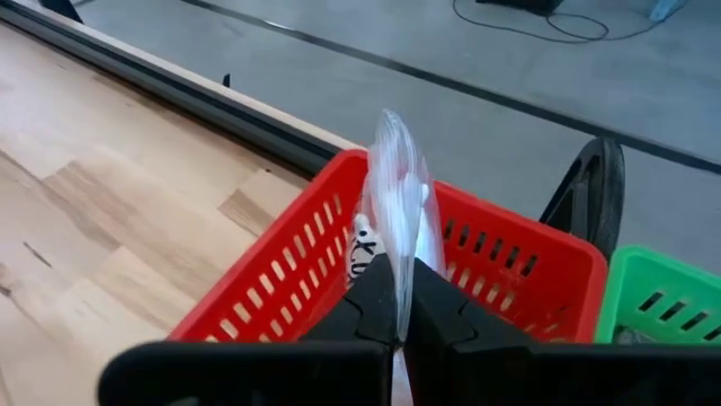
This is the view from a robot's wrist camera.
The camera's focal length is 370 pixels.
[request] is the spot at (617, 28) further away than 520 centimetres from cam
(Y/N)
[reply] N.
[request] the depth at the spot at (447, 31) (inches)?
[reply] 85.4
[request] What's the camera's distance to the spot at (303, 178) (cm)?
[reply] 23.5
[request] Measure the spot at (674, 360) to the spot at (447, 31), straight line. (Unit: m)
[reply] 2.426
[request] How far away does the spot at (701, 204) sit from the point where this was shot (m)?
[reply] 1.279
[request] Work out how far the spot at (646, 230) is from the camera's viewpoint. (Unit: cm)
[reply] 121.9
